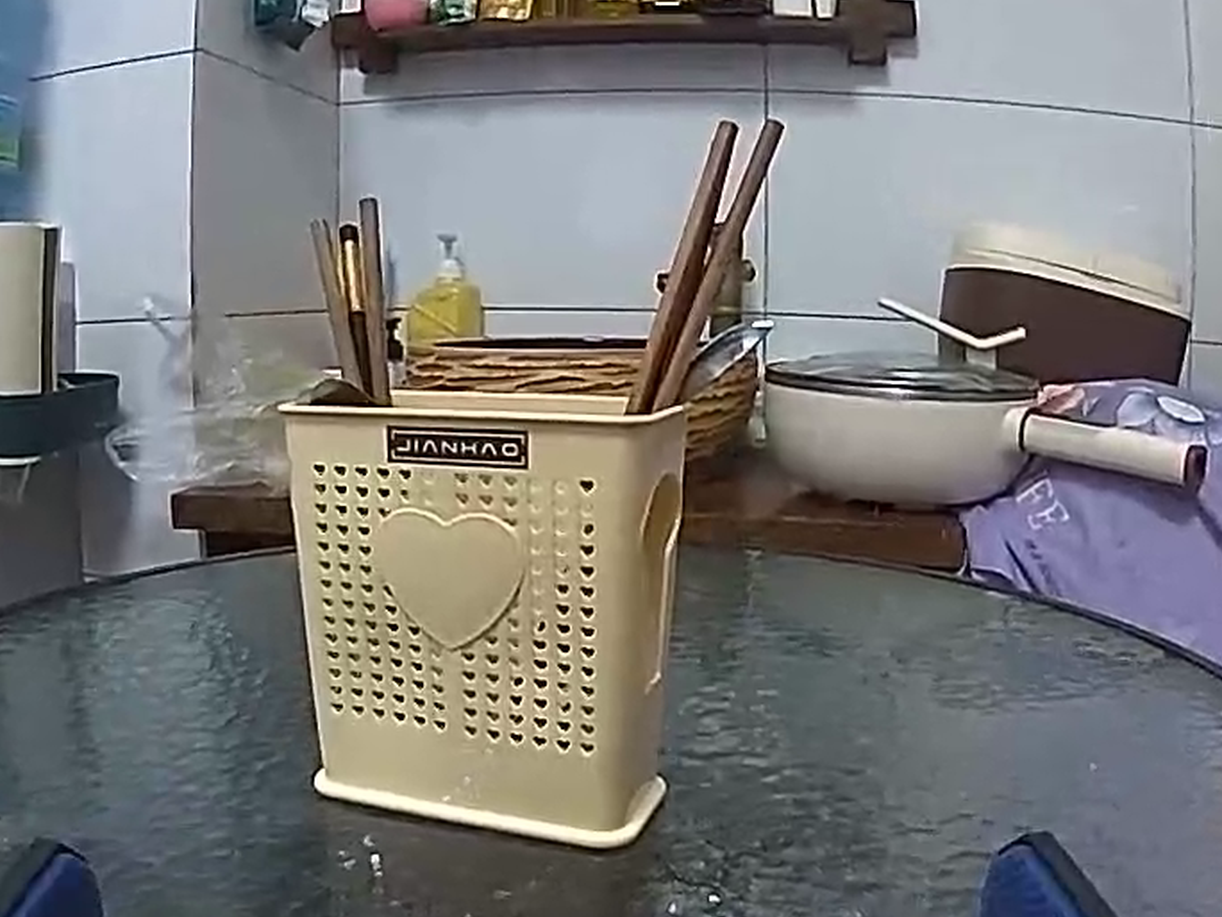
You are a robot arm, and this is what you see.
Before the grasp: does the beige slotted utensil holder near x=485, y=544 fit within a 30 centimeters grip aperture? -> Yes
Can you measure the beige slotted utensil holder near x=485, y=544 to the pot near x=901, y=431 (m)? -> 0.687
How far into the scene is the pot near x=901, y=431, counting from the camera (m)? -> 0.964
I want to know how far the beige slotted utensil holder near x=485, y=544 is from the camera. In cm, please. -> 37.9
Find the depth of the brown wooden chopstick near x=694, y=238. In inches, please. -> 15.8
